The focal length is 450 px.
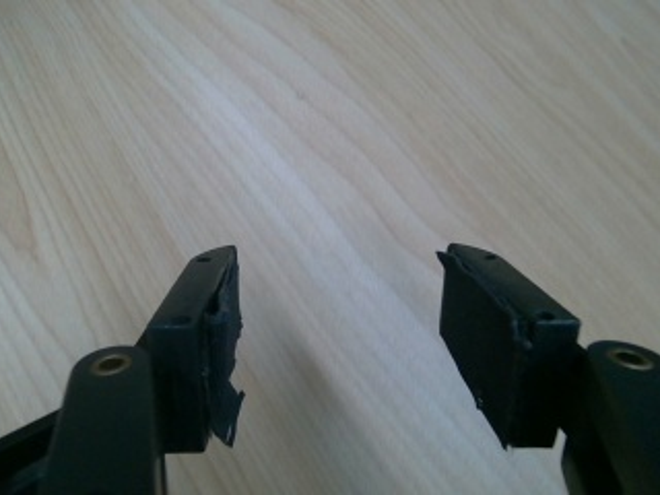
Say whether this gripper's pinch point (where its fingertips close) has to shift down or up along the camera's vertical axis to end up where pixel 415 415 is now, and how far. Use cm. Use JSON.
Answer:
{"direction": "down", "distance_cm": 4.8}

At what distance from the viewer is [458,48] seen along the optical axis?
216 mm

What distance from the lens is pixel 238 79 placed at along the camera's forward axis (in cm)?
17.7

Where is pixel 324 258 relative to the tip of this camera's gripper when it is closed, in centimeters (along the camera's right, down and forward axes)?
(-0.4, -0.2, 4.5)

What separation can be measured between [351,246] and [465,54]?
0.392 ft

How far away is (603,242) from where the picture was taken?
193mm

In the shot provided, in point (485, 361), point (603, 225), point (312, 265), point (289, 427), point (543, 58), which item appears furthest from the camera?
point (543, 58)

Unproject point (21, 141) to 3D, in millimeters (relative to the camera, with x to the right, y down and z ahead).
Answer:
(-105, -36, 146)

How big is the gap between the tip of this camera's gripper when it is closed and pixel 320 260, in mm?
45

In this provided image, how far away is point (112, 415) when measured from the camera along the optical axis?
5.6cm

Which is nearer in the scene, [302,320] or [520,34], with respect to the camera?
[302,320]

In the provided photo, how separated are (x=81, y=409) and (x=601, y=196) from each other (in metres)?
0.21

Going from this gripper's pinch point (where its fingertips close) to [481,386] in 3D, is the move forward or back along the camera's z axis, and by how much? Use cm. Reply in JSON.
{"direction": "back", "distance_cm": 3.0}

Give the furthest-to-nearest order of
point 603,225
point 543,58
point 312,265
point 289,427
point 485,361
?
point 543,58 > point 603,225 > point 312,265 > point 289,427 > point 485,361

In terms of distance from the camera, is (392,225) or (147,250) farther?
(392,225)

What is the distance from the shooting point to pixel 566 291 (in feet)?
0.59

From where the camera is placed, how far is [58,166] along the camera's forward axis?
0.15 m

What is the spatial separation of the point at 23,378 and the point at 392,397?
0.11m

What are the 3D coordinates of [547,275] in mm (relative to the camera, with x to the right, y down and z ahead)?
(85, 11, 180)

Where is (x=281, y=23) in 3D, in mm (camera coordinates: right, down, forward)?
(-21, -98, 194)

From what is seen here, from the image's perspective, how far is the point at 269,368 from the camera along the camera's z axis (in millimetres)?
140

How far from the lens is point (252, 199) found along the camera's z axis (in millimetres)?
160

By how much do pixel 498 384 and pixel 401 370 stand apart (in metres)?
0.07

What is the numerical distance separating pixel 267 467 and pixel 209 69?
0.479ft

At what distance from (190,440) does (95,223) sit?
97 mm

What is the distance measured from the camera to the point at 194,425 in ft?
0.24

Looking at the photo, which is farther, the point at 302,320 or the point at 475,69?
the point at 475,69
